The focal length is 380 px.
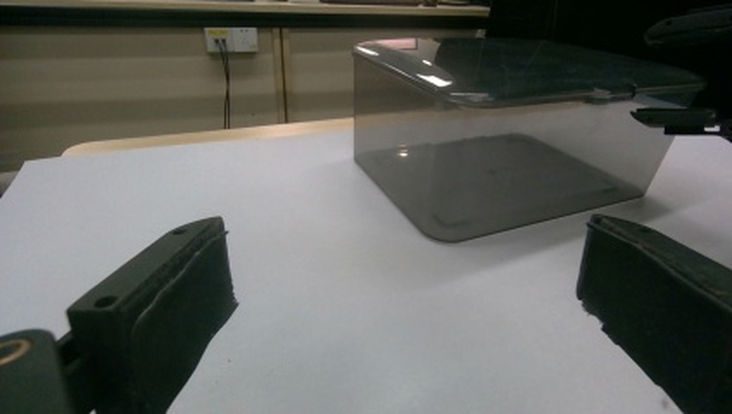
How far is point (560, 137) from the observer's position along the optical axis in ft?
0.776

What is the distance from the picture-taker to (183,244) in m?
0.075

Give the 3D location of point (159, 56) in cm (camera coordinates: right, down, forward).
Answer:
(-67.2, -49.4, 121.5)

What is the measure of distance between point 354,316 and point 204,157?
233 mm

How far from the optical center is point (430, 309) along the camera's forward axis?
197 mm

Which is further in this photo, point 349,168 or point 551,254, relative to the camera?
point 349,168

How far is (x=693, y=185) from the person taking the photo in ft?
1.137

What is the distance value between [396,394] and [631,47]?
1.356 meters

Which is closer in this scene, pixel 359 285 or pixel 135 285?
pixel 135 285

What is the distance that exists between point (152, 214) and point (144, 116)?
1.238 meters

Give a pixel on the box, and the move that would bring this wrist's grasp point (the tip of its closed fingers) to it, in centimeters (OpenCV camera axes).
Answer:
(510, 164), offset (8.0, -3.3, 12.0)

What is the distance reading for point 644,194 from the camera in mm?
325

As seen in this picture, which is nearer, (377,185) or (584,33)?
(377,185)

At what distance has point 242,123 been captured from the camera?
1.439m

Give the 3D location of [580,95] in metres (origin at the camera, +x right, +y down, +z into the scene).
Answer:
(0.129, -0.067, 0.222)

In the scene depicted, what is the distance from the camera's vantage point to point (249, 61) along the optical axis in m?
1.339

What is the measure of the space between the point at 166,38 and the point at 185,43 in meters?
0.056

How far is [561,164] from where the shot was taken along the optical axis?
251mm
